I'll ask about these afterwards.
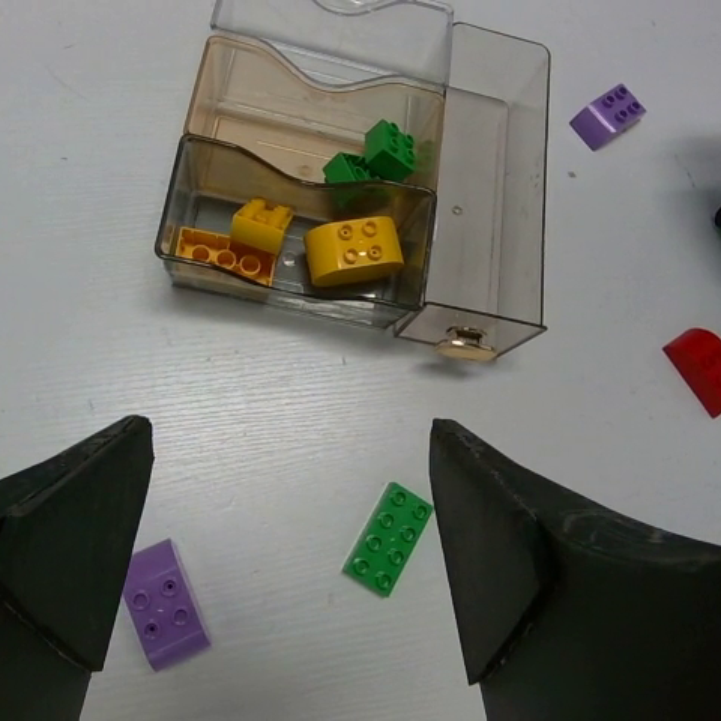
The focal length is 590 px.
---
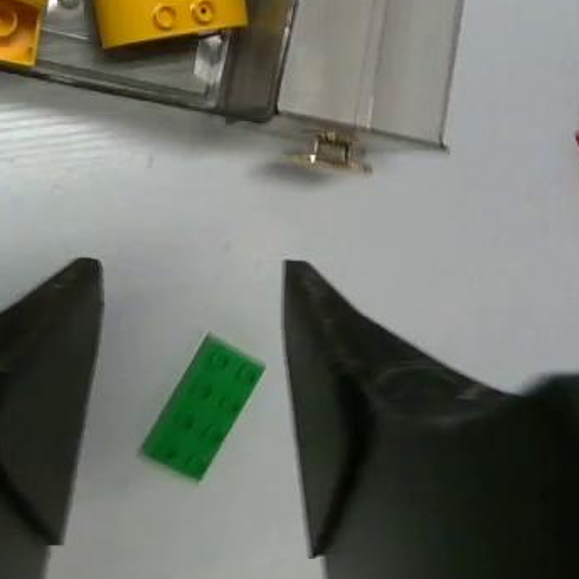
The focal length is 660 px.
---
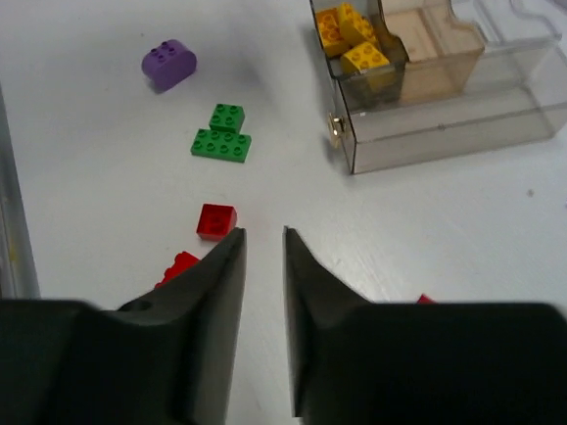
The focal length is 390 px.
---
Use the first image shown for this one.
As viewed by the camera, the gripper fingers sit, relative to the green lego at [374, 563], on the left.
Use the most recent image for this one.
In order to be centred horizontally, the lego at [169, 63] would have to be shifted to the right.
